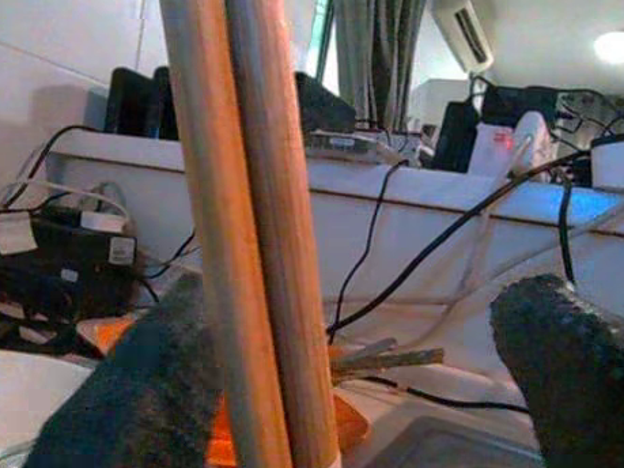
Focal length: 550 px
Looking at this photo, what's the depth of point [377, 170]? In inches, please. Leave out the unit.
22.5
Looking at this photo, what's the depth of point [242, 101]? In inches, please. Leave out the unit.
3.2
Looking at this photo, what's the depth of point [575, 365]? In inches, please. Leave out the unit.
3.0
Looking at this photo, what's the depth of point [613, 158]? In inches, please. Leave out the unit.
18.0
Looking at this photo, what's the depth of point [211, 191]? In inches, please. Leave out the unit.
3.1
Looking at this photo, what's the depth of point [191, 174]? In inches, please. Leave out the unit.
3.2
